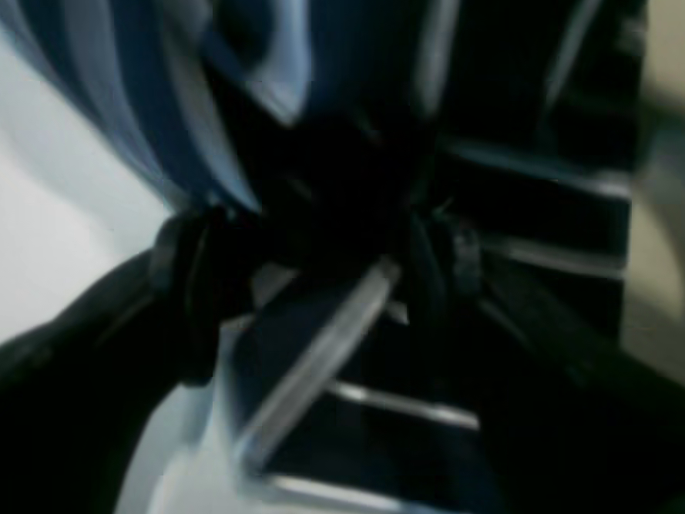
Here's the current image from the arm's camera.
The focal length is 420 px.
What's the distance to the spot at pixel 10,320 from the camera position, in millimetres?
Around 115 millimetres
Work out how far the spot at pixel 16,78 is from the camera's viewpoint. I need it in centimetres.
Around 12.9 centimetres
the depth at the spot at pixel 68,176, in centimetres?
Around 12.3 centimetres
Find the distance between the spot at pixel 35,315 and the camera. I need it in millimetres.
Around 116 millimetres
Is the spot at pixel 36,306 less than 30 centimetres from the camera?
Yes
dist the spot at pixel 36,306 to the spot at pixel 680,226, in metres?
Around 0.198 metres
